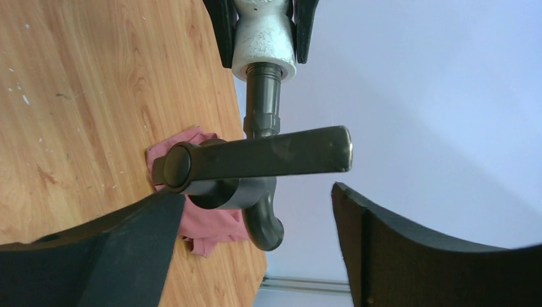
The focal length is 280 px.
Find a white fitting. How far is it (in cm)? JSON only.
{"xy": [264, 39], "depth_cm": 14.4}
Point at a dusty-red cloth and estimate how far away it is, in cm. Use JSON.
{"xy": [209, 227], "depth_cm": 44.3}
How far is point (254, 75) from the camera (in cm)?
15.3
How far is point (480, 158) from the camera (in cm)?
62.1
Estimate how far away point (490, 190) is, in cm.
63.4
